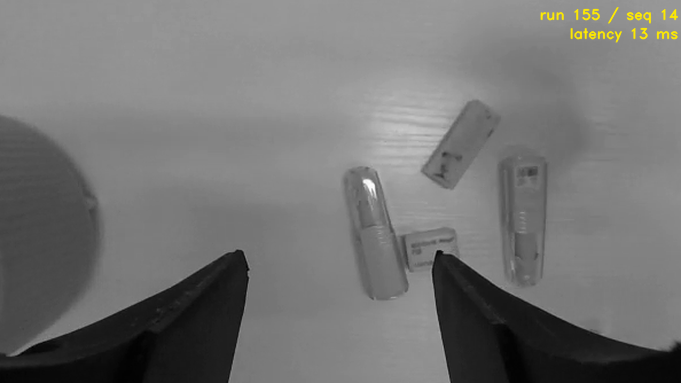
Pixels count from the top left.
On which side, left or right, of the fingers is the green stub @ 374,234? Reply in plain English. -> That's right.
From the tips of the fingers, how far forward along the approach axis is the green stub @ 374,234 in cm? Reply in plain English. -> It's 8.4 cm.
